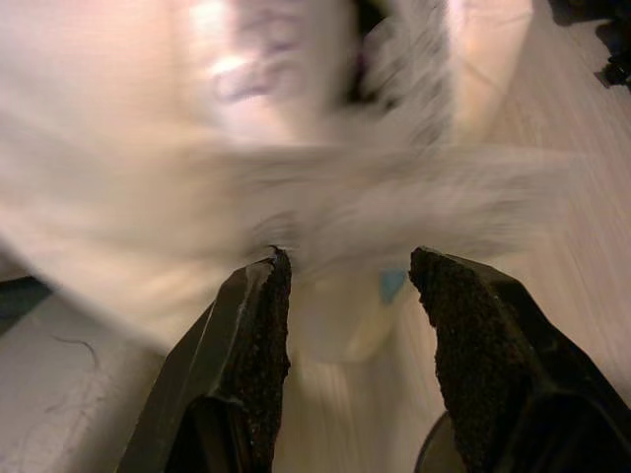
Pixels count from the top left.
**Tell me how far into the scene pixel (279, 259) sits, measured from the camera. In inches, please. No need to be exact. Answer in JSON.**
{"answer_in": 4}

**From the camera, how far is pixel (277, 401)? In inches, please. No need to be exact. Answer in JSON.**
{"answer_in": 3}

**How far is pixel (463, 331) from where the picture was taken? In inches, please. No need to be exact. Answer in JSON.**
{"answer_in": 3}

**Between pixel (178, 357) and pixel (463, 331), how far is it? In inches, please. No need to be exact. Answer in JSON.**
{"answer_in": 2}

